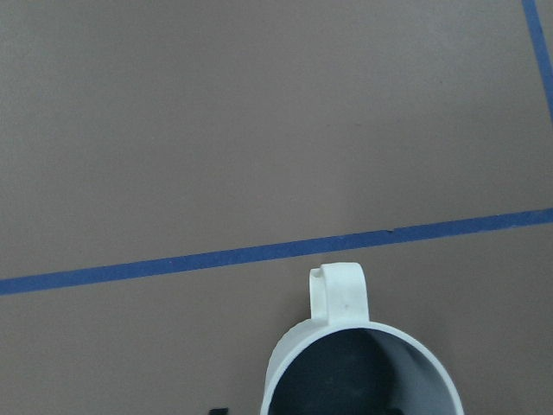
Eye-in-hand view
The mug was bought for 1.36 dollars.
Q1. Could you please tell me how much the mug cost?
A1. 1.36 dollars.

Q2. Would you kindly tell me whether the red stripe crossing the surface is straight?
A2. It looks straight, but it's blue, not red.

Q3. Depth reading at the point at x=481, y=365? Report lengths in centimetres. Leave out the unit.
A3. 25

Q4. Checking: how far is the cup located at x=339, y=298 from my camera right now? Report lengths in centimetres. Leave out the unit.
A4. 21

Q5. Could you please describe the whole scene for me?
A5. A white mug with a dark interior sits on a plain greyish-brown surface, partly cut off by the bottom edge of the photo. A long blue stripe runs across the surface just beyond its handle, and another blue stripe is visible in the upper right corner. The rest of the surface in view is empty.

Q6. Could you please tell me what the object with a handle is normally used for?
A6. Holding drinks.

